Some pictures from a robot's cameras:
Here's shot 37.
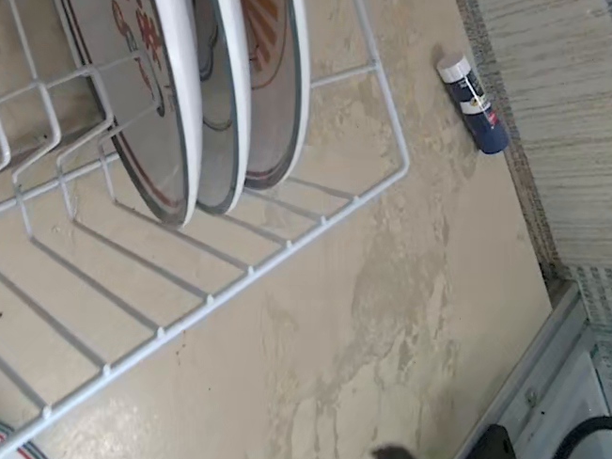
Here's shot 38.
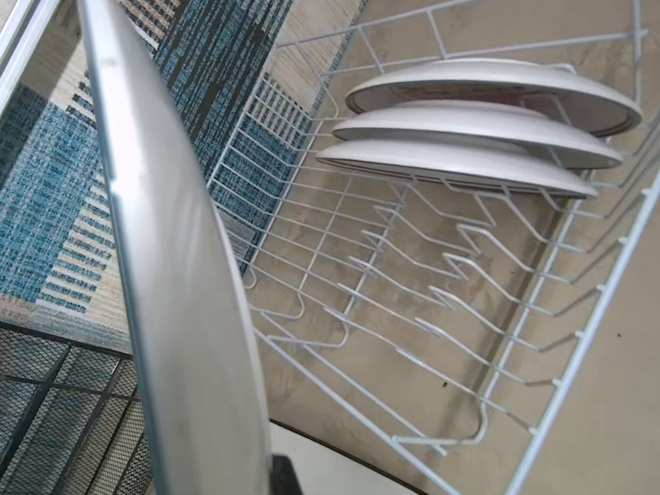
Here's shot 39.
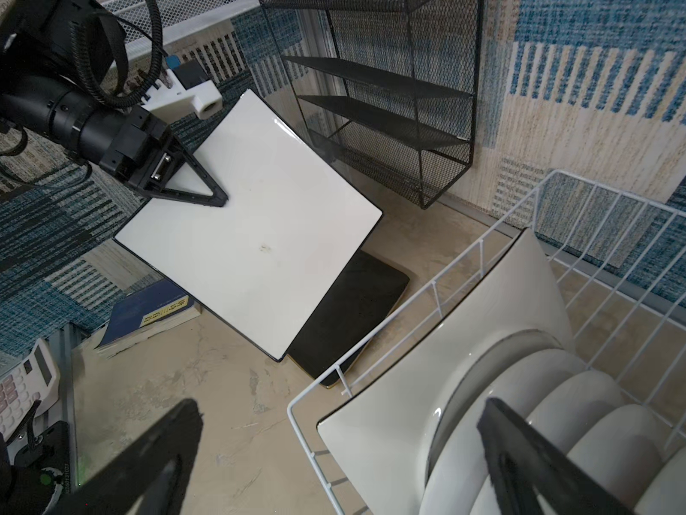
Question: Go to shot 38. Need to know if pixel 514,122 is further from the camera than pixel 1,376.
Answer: no

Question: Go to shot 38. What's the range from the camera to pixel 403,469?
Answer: ~0.347 m

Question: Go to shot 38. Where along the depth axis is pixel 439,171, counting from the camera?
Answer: ~0.236 m

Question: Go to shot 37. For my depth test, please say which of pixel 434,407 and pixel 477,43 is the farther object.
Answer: pixel 477,43

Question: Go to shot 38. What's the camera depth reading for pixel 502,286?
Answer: ~0.363 m

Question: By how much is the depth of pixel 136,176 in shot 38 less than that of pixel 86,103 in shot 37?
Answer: 0.279 m

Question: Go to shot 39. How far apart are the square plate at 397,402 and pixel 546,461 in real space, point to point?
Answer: ~0.120 m

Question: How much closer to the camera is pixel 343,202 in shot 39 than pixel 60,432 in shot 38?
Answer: 0.081 m

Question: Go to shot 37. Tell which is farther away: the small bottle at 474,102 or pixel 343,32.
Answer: the small bottle at 474,102

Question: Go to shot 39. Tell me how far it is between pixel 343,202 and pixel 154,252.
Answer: ~0.217 m

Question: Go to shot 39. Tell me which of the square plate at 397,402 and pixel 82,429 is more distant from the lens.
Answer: pixel 82,429

